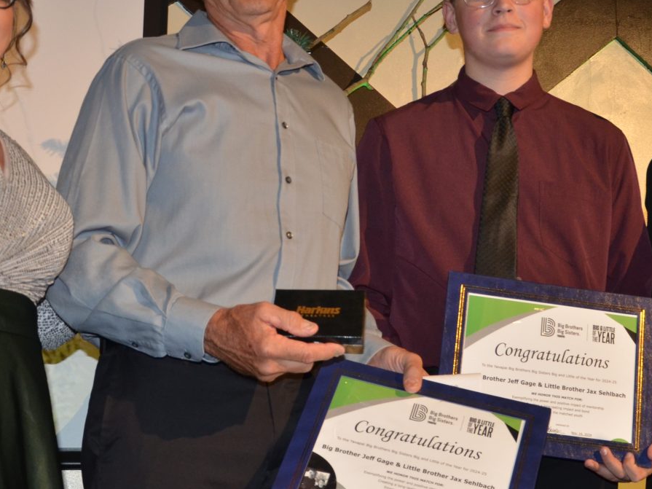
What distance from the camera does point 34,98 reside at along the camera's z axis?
3.13 meters

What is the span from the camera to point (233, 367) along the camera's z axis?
2001 mm

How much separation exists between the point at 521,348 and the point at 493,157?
0.51 meters

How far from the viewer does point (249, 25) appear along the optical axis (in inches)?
93.2

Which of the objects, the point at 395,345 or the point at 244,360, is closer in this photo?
the point at 244,360

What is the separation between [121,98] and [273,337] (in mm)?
671

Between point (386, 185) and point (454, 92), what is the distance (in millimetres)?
303

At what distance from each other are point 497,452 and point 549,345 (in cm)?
27

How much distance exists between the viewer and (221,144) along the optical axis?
2209mm

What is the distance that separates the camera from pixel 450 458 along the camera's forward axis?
199 cm

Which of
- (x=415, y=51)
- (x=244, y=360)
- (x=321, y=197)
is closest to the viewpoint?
(x=244, y=360)

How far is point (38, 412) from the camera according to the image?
6.66 ft

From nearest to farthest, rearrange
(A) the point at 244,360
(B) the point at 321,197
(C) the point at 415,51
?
(A) the point at 244,360, (B) the point at 321,197, (C) the point at 415,51

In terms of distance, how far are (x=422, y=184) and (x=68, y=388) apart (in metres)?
1.26

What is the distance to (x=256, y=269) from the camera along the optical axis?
2169mm

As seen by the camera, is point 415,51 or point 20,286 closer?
point 20,286

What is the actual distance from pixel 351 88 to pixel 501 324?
131cm

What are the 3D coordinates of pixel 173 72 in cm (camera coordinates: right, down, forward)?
(-32, -37, 226)

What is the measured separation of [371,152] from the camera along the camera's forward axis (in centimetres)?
255

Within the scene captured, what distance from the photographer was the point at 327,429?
198 centimetres

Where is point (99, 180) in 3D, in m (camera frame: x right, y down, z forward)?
(-0.45, -0.13, 2.15)

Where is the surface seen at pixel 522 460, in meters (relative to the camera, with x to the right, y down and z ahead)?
(0.38, 0.41, 2.01)
